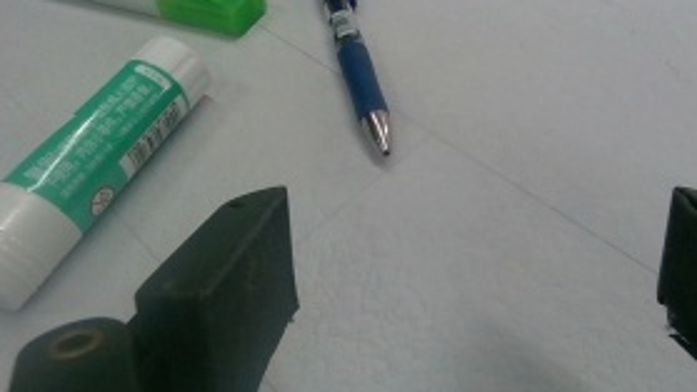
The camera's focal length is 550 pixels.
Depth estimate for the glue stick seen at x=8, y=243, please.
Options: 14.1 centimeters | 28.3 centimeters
14.1 centimeters
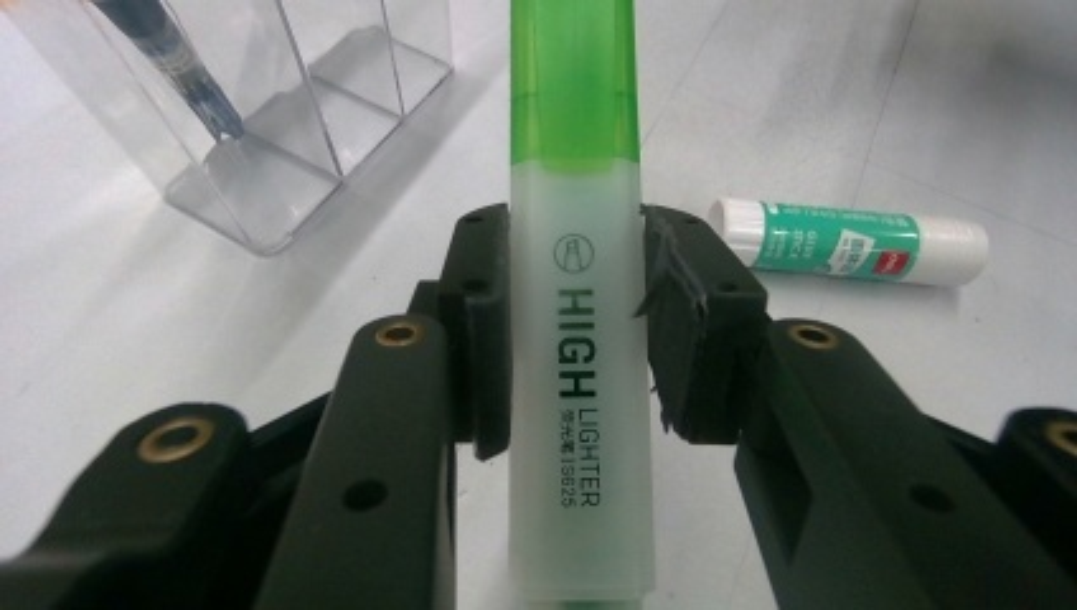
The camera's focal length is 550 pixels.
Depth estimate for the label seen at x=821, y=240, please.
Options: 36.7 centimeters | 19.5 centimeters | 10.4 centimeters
19.5 centimeters
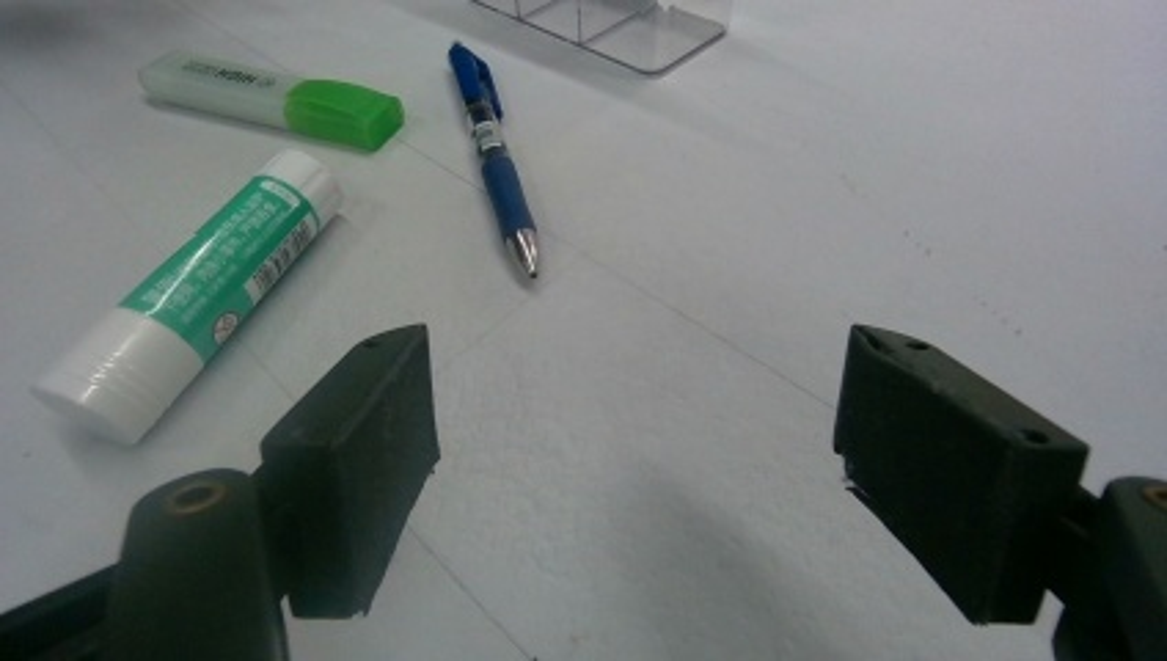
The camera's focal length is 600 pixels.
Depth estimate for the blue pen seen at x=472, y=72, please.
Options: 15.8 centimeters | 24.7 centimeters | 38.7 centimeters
24.7 centimeters
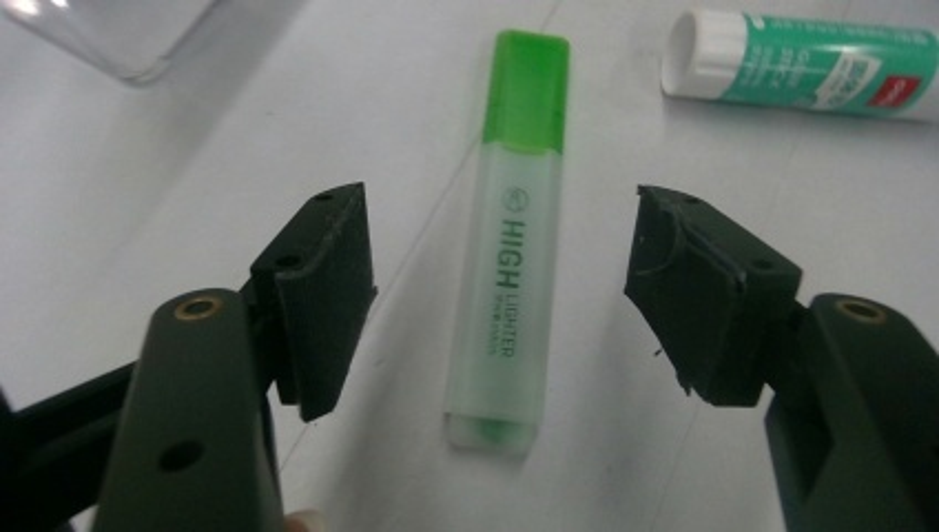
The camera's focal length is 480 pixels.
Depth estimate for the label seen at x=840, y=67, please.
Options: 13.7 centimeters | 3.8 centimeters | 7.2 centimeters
13.7 centimeters
